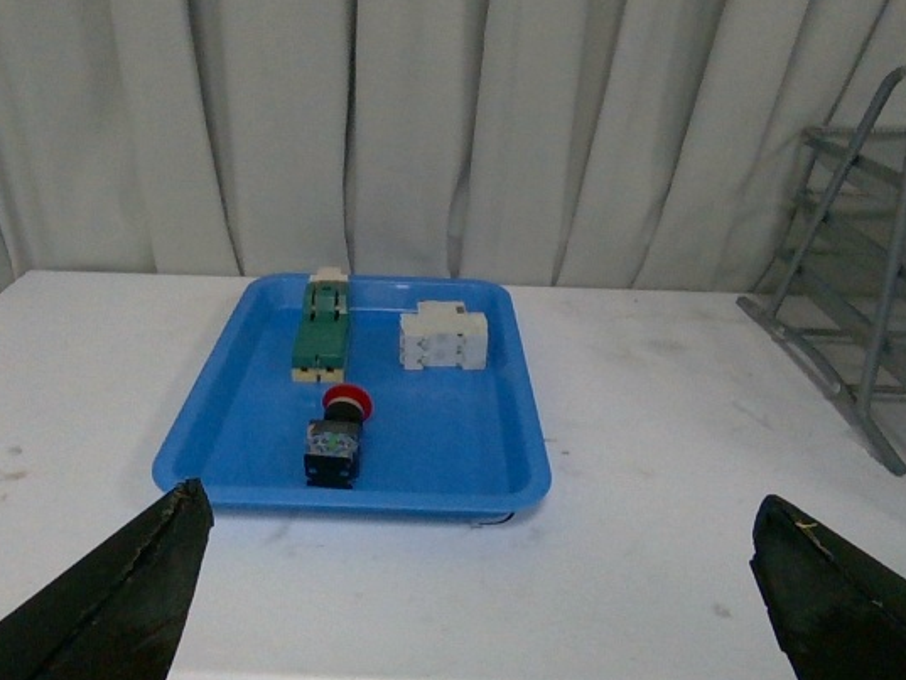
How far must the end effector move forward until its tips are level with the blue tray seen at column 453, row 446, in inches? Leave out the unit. 13.0
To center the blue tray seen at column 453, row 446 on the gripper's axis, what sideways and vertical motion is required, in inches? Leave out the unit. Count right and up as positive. 1.0, -9.9
